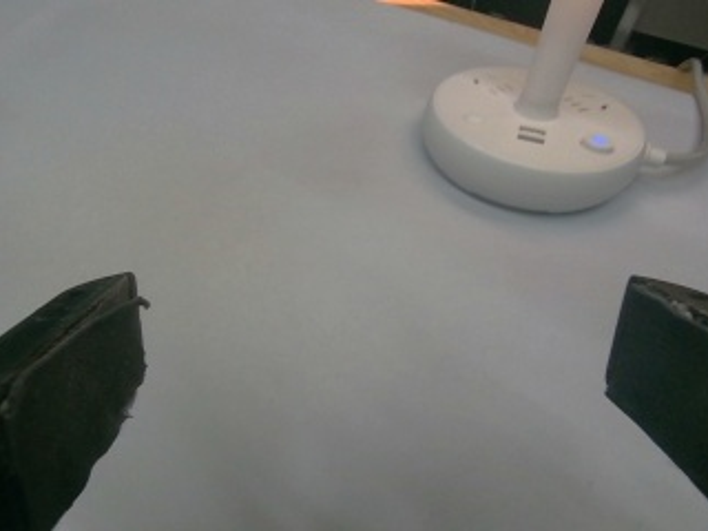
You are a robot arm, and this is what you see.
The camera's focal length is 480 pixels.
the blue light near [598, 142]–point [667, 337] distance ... 19.9 centimetres
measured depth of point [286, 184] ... 26.1 centimetres
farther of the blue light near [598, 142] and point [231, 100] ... point [231, 100]
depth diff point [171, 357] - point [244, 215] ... -5.9 centimetres
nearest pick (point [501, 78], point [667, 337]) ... point [667, 337]
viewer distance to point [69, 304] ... 6.5 centimetres
